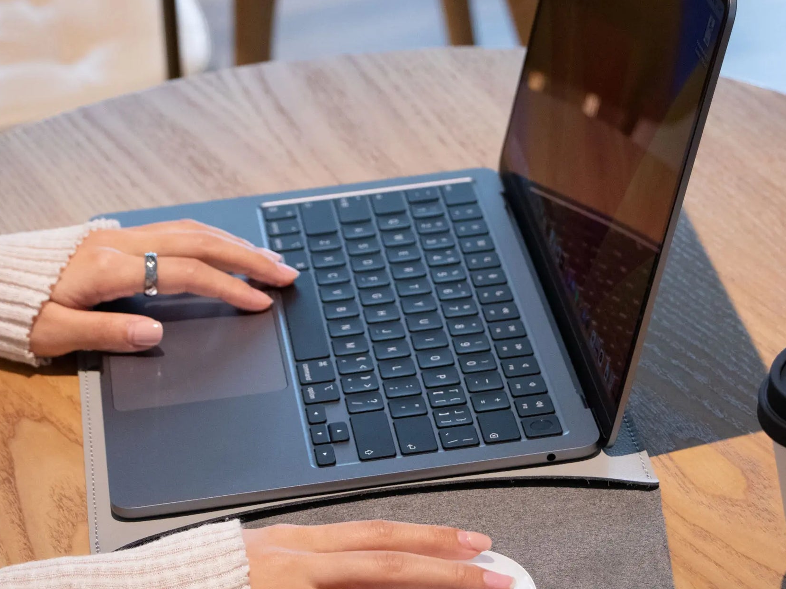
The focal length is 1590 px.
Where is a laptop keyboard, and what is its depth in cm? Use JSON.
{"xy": [406, 326], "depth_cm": 78.4}
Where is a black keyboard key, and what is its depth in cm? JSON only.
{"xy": [305, 320], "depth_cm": 79.2}
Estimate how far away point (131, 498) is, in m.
0.703
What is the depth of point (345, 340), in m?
0.779
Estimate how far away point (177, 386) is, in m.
0.755
